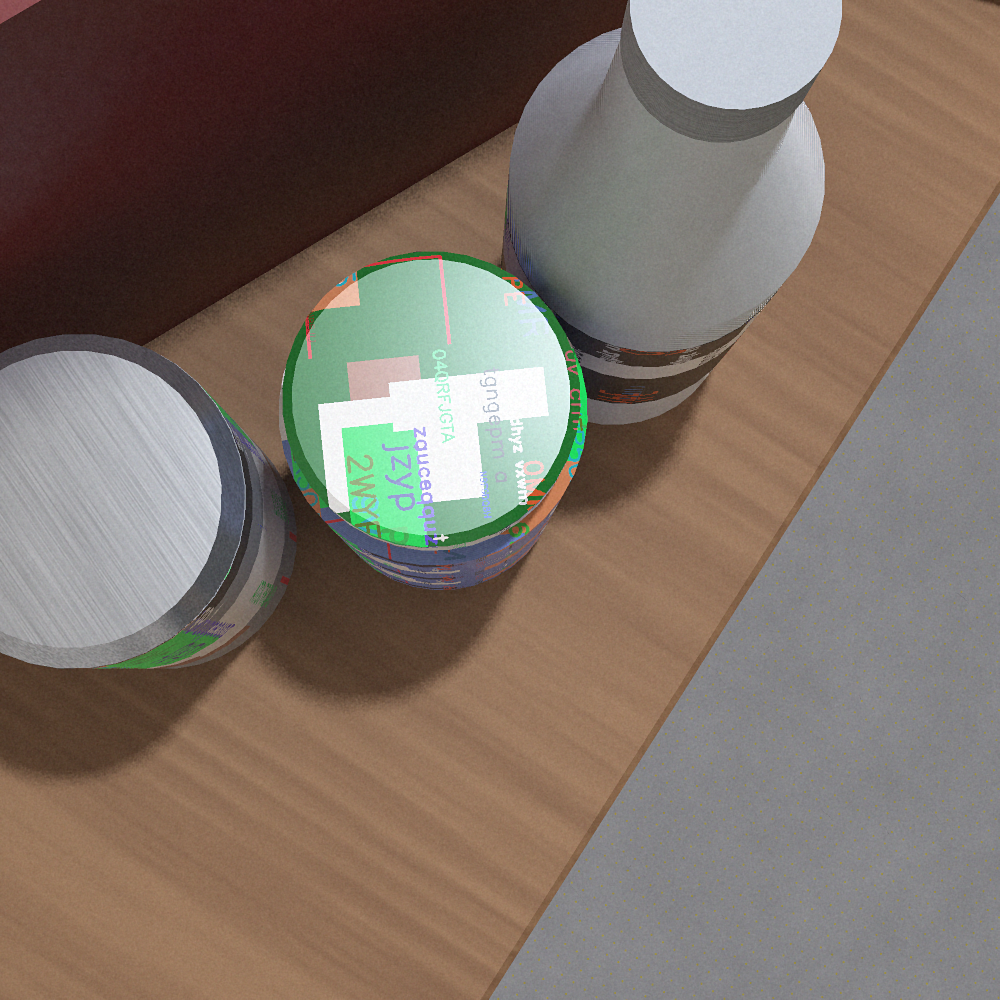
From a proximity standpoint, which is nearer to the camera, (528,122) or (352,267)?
(528,122)

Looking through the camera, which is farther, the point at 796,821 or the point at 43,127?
the point at 796,821

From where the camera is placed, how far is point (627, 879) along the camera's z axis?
129.0 centimetres

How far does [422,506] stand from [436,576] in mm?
67

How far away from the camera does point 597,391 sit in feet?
1.451

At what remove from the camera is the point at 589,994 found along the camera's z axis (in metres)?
1.283

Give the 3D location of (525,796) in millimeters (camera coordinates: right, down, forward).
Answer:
(7, 76, 487)

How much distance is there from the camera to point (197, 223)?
0.424 metres

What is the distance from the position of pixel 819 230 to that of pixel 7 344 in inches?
8.32

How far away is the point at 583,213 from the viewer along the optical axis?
337 millimetres

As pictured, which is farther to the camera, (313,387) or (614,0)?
(614,0)

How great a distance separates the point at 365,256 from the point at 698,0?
239 mm

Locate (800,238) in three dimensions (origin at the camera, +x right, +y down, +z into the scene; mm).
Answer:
(56, -49, 354)

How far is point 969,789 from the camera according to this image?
1299 mm

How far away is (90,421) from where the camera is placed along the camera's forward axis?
37.1cm

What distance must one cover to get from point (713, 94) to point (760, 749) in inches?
42.02

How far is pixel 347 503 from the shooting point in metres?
0.349
